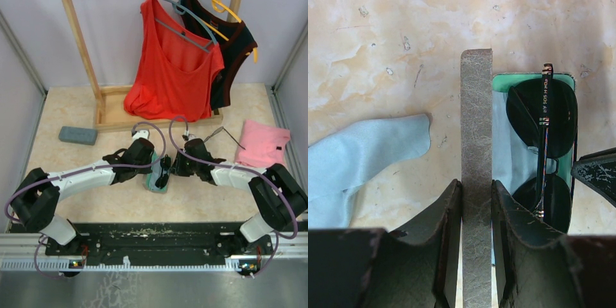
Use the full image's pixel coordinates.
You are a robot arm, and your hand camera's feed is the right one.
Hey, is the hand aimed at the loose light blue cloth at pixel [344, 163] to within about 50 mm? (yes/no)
No.
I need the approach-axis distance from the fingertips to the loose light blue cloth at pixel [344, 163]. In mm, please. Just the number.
28
